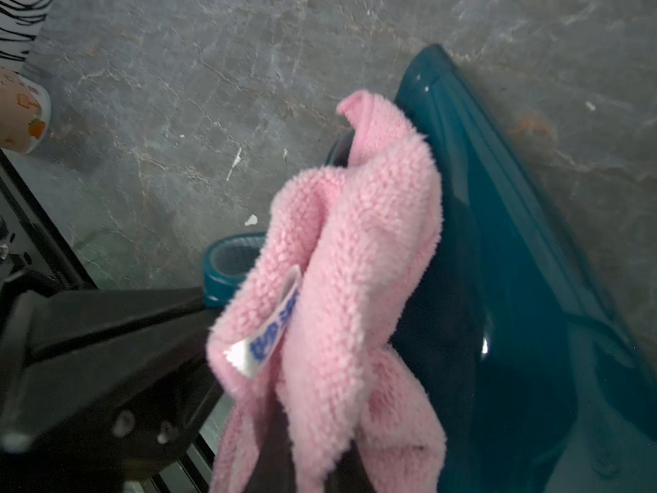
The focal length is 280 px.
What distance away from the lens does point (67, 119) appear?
0.27 m

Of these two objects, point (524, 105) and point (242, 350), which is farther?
point (524, 105)

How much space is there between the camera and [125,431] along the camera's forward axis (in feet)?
0.29

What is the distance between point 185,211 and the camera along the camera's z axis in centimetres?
21.3

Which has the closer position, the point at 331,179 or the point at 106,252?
the point at 331,179

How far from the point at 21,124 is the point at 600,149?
463 millimetres

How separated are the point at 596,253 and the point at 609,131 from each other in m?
0.06

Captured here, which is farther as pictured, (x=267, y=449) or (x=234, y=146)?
(x=234, y=146)

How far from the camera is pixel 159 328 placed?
86 millimetres

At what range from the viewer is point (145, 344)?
0.268ft

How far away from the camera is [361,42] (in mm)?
184

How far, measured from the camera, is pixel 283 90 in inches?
7.77

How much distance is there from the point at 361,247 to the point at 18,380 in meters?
0.10

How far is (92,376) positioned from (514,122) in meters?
0.21

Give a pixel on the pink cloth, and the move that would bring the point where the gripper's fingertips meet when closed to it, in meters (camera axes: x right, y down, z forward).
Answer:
(349, 256), offset (0.007, -0.048, -0.021)

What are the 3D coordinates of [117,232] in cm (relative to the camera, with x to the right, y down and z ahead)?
(-18.8, -1.2, 23.2)

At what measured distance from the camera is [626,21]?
14.7cm

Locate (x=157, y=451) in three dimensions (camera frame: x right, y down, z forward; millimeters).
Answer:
(-63, 71, 97)
